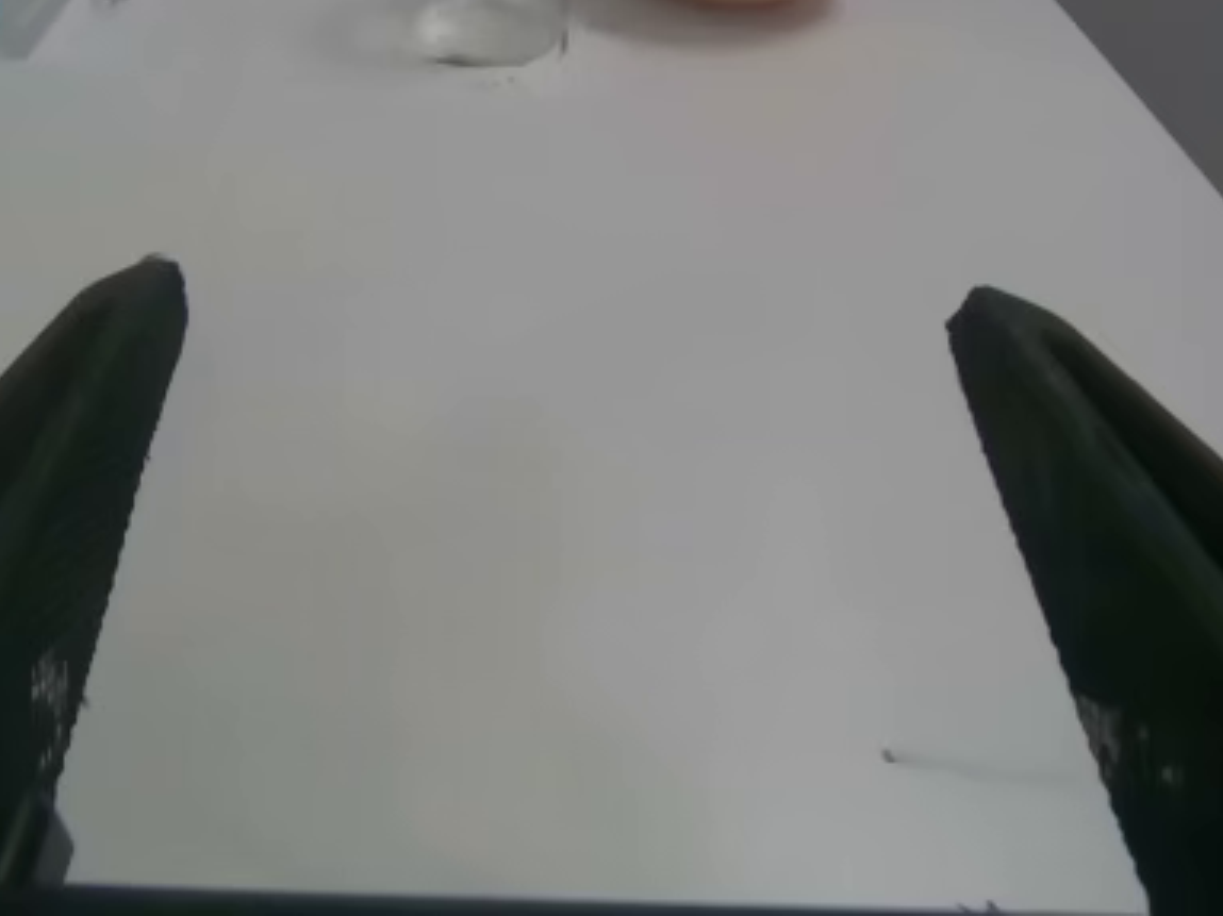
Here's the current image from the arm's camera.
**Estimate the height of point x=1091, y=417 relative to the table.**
approx. 15 centimeters

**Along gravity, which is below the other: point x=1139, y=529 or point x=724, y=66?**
point x=724, y=66

